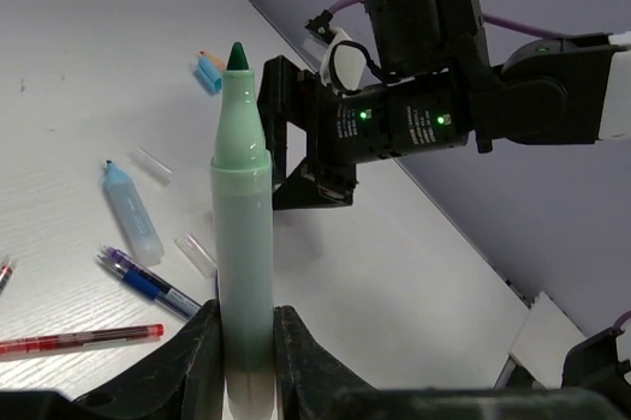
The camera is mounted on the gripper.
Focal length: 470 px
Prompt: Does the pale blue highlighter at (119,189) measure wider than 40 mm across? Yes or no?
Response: no

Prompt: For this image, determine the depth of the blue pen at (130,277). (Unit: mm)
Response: around 357 mm

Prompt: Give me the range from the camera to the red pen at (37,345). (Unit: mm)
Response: around 297 mm

